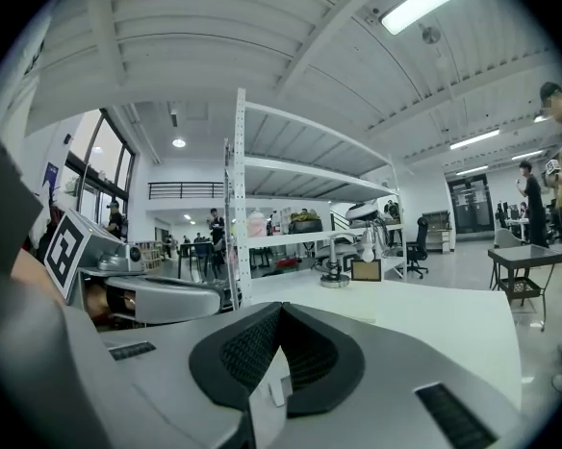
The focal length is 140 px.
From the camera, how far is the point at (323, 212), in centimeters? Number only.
388.6
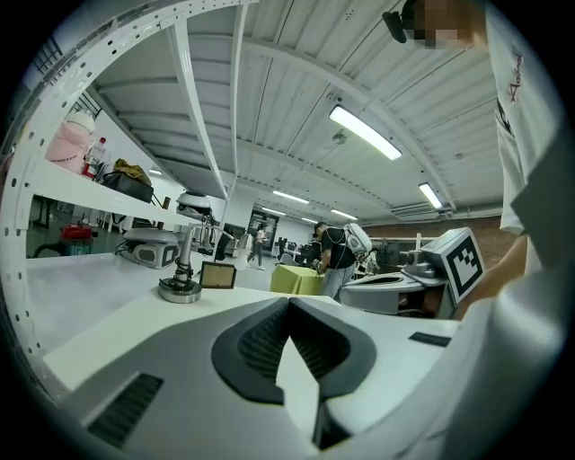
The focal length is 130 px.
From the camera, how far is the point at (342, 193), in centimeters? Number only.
380.7
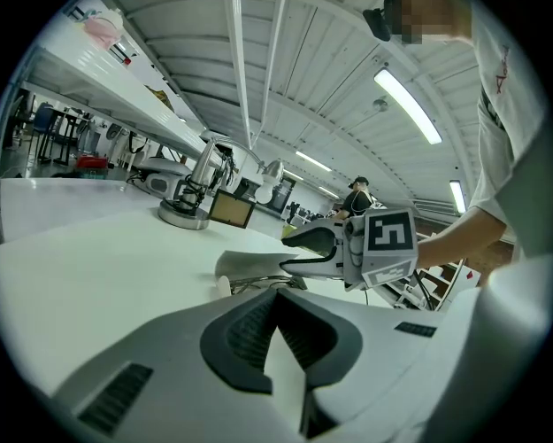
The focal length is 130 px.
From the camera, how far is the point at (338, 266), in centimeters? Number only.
17.8
